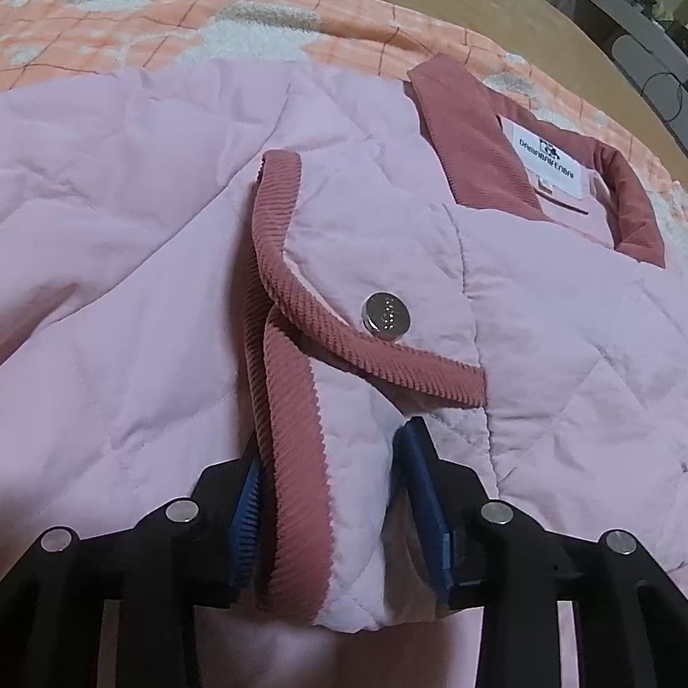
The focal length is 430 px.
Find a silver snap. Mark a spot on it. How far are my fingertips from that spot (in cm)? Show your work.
Where the fingertips would meet: at (334, 440), depth: about 13.1 cm
Silver snap: at (386, 316), depth: about 11.5 cm
Forward = object depth - fingertip depth = 11.5 - 13.1 = -1.6 cm
Right of the fingertips: about 1.4 cm
Down from the fingertips: about -3.8 cm
Distance = sqrt(forward^2 + right^2 + down^2) = sqrt((-1.6)^2 + 1.4^2 + (-3.8)^2) = 4.4 cm
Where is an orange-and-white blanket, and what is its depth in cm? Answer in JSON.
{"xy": [210, 20], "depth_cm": 25.1}
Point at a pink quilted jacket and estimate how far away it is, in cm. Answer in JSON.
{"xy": [58, 304], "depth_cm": 10.4}
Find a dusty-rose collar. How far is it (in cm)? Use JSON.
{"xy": [467, 145], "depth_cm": 21.2}
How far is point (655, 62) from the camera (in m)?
1.23
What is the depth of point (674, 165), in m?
0.56
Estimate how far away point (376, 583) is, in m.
0.09
